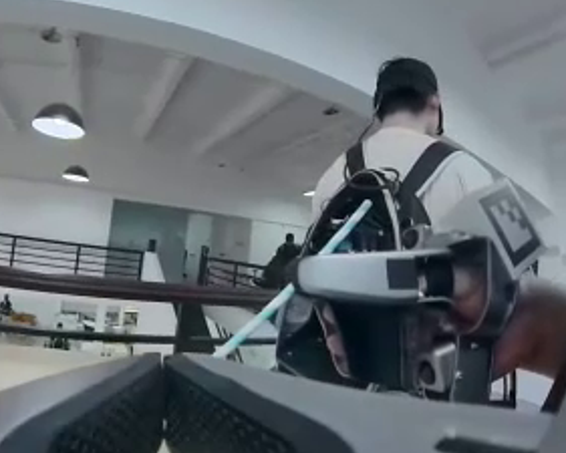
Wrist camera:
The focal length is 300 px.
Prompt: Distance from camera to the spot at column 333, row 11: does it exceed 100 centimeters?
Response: Yes

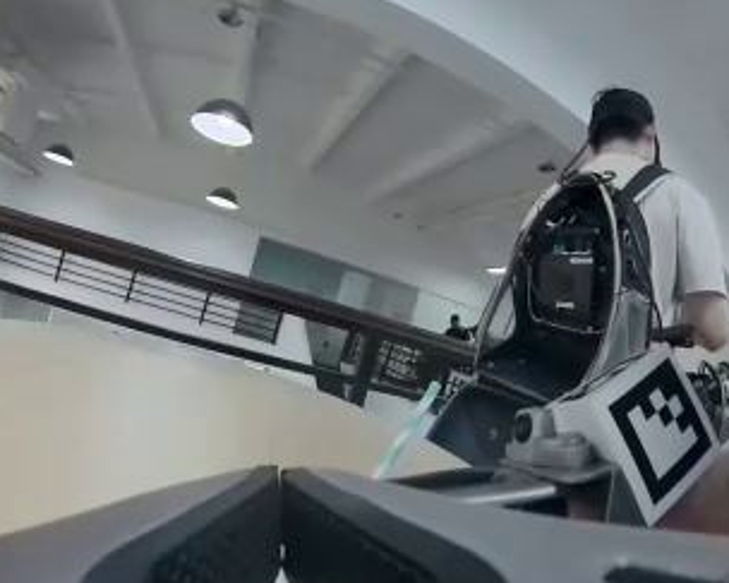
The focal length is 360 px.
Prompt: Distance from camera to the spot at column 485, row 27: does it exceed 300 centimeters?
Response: No

